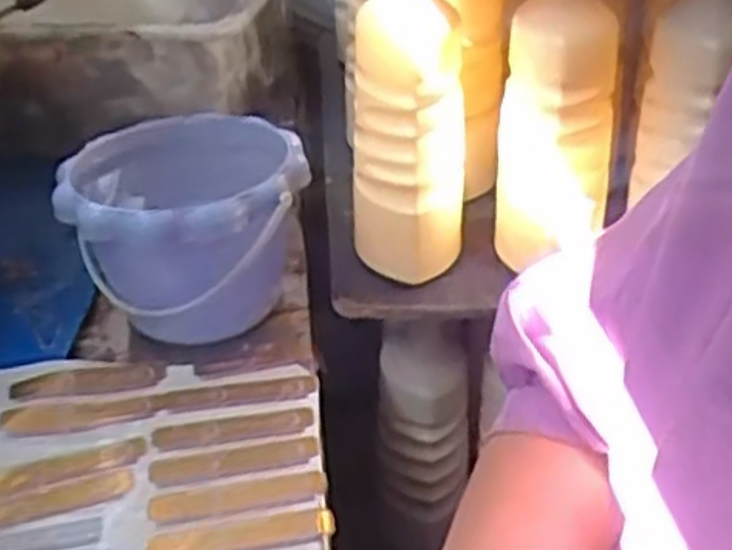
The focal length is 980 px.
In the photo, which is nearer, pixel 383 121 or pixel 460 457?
pixel 383 121

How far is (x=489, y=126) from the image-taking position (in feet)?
2.499

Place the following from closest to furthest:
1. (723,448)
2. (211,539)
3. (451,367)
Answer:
1. (723,448)
2. (211,539)
3. (451,367)

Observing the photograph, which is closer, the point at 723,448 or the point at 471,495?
the point at 723,448

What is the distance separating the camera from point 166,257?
0.606 m

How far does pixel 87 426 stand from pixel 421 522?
297 millimetres

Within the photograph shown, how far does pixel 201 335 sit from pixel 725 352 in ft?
1.592

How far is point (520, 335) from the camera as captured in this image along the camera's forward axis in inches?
15.85

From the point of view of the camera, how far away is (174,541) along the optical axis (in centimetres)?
52.3

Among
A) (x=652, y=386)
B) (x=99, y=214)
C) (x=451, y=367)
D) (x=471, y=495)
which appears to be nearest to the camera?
(x=652, y=386)

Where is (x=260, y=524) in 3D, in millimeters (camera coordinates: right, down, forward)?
(-56, 132, 531)

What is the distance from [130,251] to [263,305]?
0.129m

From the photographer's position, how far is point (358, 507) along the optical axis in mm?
796

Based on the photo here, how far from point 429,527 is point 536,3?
41.7cm

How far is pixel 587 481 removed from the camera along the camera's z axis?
350 millimetres

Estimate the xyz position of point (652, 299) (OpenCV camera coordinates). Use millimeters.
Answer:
(88, 8, 296)

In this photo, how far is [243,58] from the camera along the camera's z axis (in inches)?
39.74

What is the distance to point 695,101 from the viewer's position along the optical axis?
598 mm

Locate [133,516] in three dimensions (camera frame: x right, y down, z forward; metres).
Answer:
(-0.124, 0.129, 0.540)

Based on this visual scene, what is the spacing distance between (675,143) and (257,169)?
33.3cm

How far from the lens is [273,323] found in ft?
2.294

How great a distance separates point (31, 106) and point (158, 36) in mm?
184
